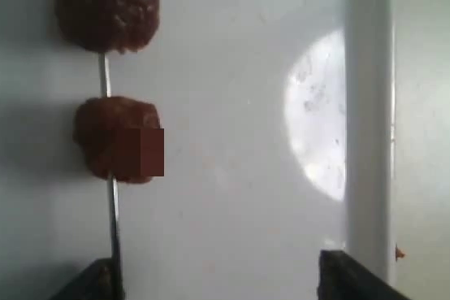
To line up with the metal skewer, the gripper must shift left.
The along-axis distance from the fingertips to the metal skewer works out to one inch.
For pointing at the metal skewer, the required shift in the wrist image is up.
